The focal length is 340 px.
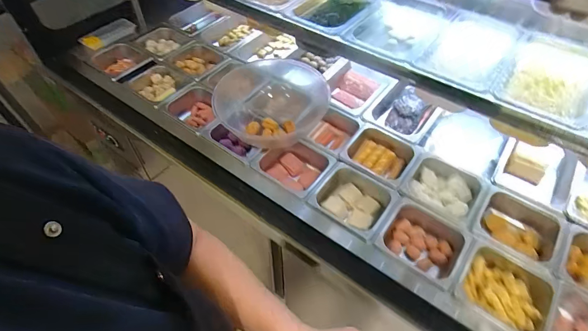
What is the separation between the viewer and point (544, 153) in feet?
3.027

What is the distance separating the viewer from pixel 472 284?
740mm

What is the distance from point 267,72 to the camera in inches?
43.53

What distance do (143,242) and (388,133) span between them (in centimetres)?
78.5

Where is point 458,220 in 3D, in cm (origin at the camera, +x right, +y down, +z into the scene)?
(38.2, 12.8, 78.5)

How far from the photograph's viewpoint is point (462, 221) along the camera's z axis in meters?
0.782

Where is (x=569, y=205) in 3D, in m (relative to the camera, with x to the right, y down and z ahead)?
(0.659, 0.096, 0.807)

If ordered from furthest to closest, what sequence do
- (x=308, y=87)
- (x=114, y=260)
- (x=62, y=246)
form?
(x=308, y=87)
(x=114, y=260)
(x=62, y=246)

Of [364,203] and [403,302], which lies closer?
[403,302]

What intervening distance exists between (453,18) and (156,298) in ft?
3.334

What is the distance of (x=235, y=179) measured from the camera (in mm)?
841

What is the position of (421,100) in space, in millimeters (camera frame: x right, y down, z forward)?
(408, -209, 1084)

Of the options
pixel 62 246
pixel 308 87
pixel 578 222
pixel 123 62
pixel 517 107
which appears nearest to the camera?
pixel 62 246

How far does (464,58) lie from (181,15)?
110.5 centimetres

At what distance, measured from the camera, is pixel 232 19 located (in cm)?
132.0

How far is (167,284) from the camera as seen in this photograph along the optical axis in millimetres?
268

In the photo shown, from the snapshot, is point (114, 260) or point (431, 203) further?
point (431, 203)

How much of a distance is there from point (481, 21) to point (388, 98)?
12.50 inches

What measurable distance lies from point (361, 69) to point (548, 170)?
0.605 meters

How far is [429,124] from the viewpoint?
100.1 centimetres

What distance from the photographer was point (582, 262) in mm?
768

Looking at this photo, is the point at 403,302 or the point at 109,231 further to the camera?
the point at 403,302

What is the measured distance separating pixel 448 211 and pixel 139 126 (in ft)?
2.815
